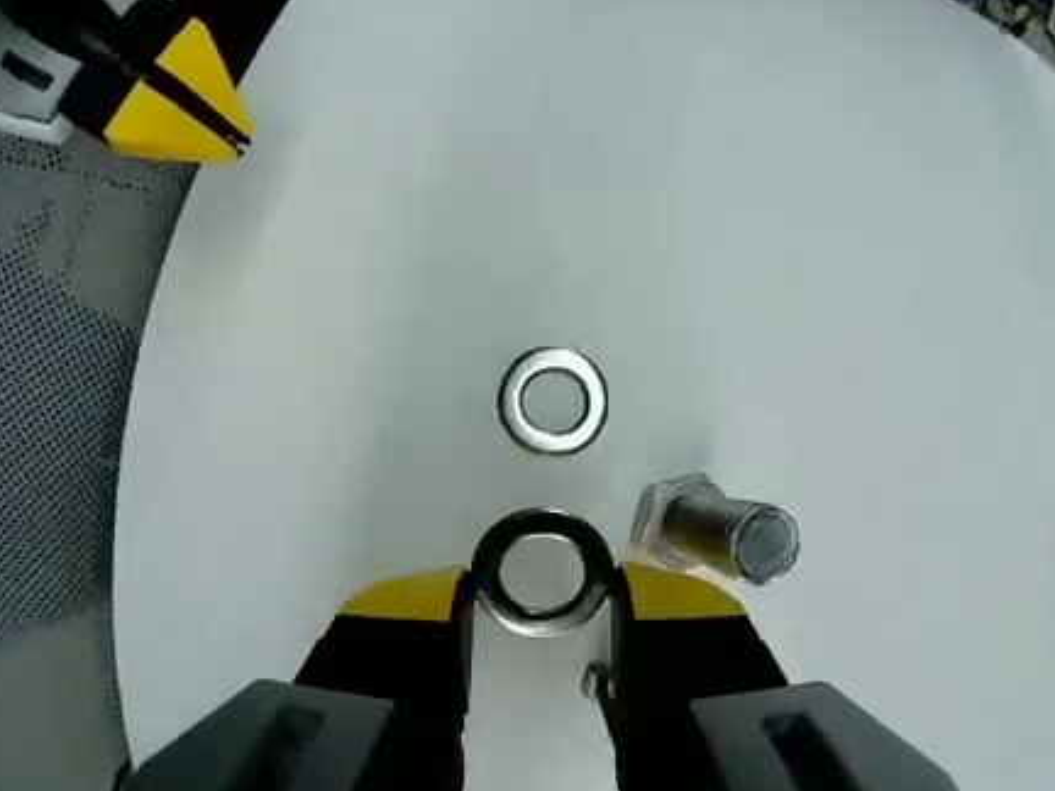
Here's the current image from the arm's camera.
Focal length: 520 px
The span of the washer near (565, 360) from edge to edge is 3.6 cm.
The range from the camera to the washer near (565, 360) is 17.4 cm.
